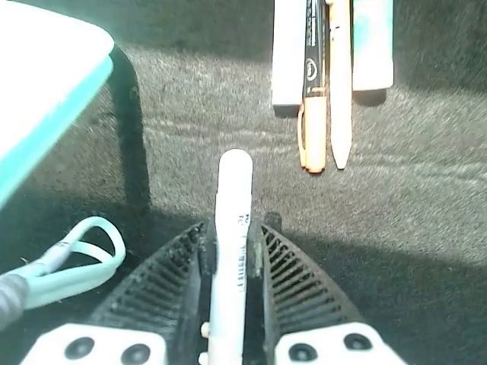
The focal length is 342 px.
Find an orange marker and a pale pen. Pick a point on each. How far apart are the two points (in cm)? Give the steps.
Orange marker: at (314, 100), depth ≈ 20.3 cm
Pale pen: at (340, 91), depth ≈ 20.1 cm
Gap in the image plane ≈ 1.6 cm
Depth gap = 20.3 - 20.1 = 0.2 cm
Distance = √(gap in the image plane² + depth gap²) = √(1.6² + 0.2²) = 1.6 cm
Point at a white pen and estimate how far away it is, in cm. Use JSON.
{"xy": [230, 197], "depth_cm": 13.9}
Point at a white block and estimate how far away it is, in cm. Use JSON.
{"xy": [289, 53], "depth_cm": 19.8}
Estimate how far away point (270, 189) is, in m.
0.214
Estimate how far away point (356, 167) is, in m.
0.210
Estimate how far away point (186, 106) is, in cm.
20.9
